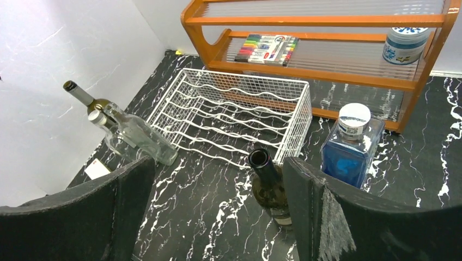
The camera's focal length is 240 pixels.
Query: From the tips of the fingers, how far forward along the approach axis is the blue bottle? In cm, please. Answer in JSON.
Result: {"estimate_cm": 8.7}
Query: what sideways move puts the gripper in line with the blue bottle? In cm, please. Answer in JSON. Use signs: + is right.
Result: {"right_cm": 15.3}
